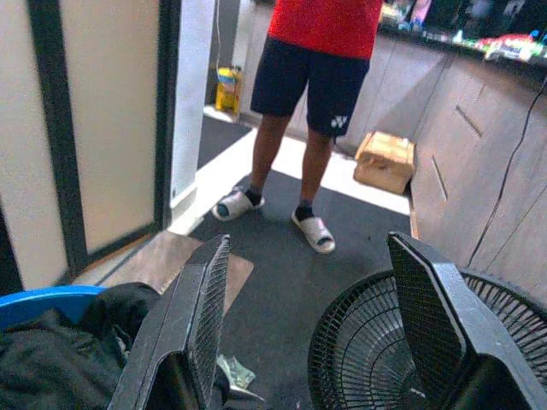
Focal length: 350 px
Operator: Estimate the distance from the camera to the point at (120,359). Answer in mm.
Robot: 365
Operator: Estimate the distance from the camera to the point at (83,386). Answer in mm.
Robot: 275
Operator: Estimate the distance from the camera to the point at (510,261). Answer in mm.
Robot: 721
Operator: Estimate the distance from the camera to the point at (78,307). Answer in mm.
Robot: 379
Operator: Estimate the distance from the camera to the point at (261,65). Answer in mm.
Robot: 1100
Operator: Estimate the distance from the camera to the point at (485,225). Answer in mm.
Robot: 869
